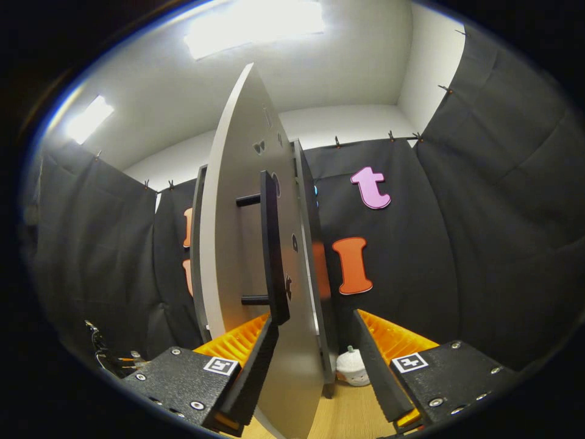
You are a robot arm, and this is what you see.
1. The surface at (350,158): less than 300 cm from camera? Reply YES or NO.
YES.
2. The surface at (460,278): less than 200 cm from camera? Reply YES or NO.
YES.
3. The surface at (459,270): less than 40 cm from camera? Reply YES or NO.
NO.
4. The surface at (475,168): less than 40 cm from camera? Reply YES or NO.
NO.
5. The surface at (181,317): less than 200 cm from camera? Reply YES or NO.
YES.
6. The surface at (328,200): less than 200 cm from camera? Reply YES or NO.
YES.
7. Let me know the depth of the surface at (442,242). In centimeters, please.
76.3
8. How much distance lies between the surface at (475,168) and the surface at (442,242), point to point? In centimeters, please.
45.5
